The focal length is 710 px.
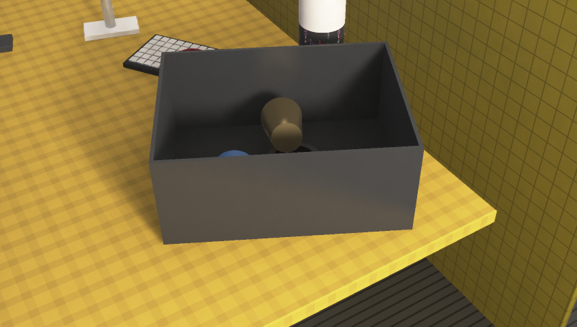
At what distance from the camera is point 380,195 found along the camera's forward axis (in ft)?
3.58

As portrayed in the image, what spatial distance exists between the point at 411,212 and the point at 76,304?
52.7 centimetres

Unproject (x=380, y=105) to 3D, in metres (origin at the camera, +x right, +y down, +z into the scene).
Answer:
(0.173, -0.108, 1.339)

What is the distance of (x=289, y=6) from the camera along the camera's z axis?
225.3 cm

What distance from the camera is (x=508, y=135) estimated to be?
1.57 meters

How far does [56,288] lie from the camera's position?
3.491ft

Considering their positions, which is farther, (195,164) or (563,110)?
(563,110)

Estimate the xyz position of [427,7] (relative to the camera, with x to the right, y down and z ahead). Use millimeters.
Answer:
(325, -365, 1661)

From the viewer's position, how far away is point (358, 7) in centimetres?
191.4

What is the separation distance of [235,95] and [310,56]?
0.16 metres

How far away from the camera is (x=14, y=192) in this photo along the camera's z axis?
4.020ft

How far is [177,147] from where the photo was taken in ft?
4.29

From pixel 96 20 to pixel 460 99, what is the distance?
0.88 meters

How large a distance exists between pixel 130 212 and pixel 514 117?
85.0 centimetres

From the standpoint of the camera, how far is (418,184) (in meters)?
1.08

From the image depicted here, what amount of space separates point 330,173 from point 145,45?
68.0 centimetres

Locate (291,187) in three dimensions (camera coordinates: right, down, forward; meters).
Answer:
(0.005, 0.035, 1.068)

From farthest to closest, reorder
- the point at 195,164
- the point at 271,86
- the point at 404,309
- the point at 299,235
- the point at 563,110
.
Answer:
the point at 404,309, the point at 563,110, the point at 271,86, the point at 299,235, the point at 195,164

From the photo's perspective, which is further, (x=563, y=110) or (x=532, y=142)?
(x=532, y=142)

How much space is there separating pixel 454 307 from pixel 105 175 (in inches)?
42.96

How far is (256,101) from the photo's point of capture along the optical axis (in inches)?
52.02

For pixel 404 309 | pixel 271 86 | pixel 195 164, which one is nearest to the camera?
pixel 195 164

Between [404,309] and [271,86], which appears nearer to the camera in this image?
[271,86]
